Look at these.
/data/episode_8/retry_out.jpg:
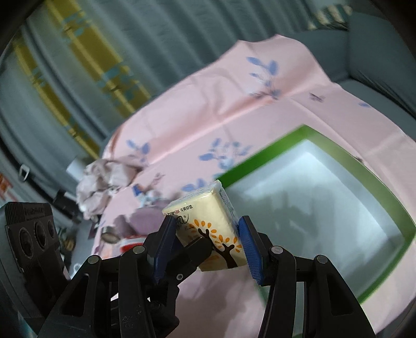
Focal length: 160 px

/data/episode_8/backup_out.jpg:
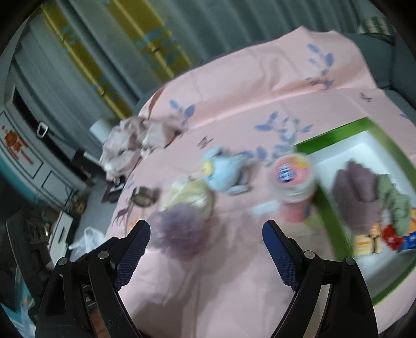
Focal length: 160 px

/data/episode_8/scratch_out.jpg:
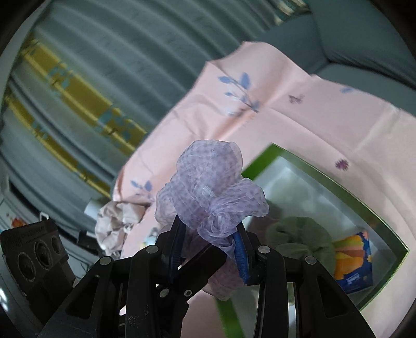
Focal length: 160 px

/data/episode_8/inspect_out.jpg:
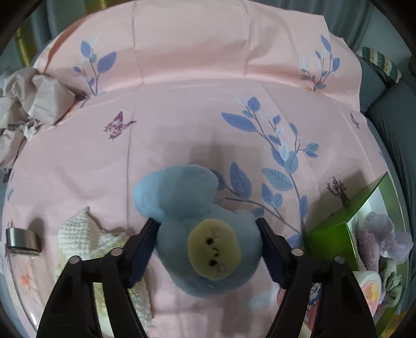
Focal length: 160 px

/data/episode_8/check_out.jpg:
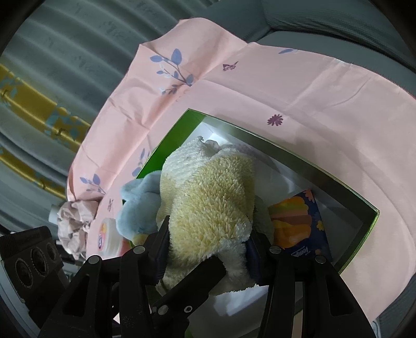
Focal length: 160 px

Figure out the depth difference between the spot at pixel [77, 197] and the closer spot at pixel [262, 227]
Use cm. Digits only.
47.1
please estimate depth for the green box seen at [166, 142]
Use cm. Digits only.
24.9
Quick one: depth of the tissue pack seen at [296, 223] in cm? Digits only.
11.8
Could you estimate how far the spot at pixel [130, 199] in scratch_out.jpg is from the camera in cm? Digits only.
72.0
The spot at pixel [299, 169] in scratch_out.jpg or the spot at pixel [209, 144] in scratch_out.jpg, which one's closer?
spot at pixel [209, 144] in scratch_out.jpg
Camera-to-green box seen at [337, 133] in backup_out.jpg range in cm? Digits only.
20.9
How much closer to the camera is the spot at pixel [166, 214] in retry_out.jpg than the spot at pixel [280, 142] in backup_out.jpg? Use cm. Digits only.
22.3
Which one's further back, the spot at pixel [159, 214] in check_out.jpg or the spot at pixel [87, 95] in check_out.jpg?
spot at pixel [87, 95] in check_out.jpg
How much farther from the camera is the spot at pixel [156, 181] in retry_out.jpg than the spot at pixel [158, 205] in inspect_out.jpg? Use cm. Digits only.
42.3
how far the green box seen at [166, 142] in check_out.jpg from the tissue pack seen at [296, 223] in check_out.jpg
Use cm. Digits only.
21.5
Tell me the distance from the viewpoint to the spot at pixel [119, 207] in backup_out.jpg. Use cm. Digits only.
50.1
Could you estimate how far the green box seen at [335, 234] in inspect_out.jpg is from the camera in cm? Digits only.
10.8
